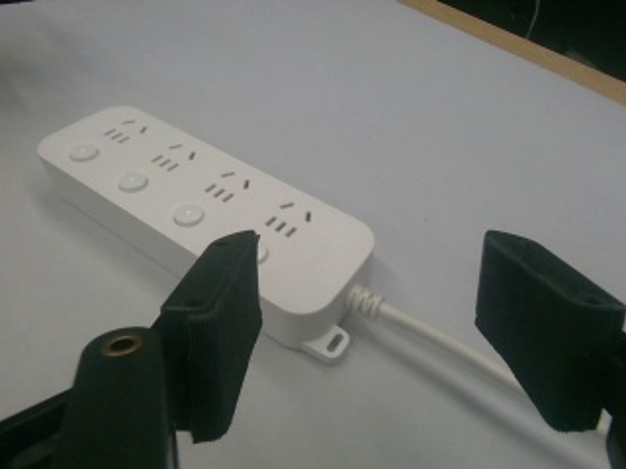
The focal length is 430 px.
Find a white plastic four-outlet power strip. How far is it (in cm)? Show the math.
Position in the image: (165, 190)
Endpoints: (179, 274), (237, 160)
Size in pixels = sqrt((237 - 179)**2 + (274 - 160)**2) = 128 px
Real size ~ 7.4 cm
Distance from the camera = focal length * real size / size in pixels = 430 * 7.4 / 128 = 24.9 cm
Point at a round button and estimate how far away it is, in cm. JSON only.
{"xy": [188, 215], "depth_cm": 21.6}
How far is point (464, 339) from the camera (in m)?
0.21
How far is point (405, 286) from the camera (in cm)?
23.5
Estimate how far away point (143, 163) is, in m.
0.24
